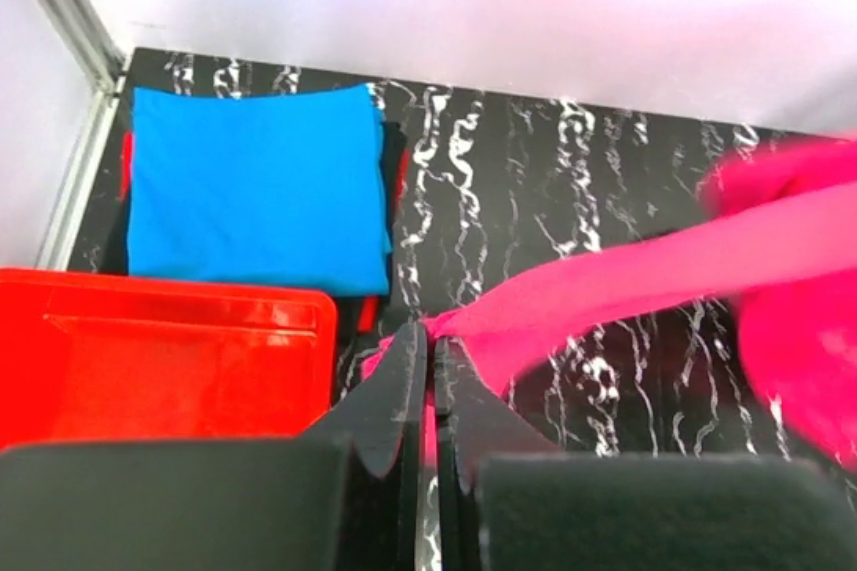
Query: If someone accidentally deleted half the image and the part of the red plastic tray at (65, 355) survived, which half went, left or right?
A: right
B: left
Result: A
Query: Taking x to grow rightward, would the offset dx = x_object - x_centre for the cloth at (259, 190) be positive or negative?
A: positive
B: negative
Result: B
